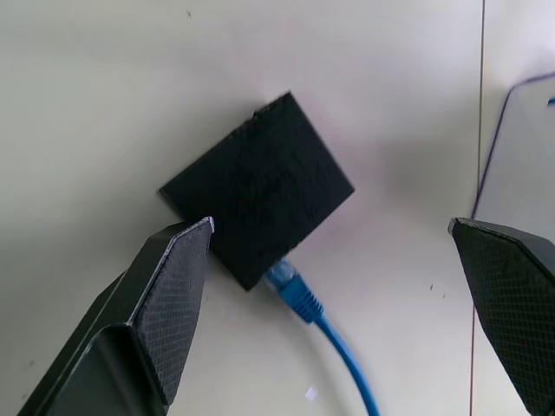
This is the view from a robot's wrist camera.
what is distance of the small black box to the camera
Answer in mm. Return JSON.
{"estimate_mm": 107}

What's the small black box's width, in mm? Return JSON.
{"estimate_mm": 46}

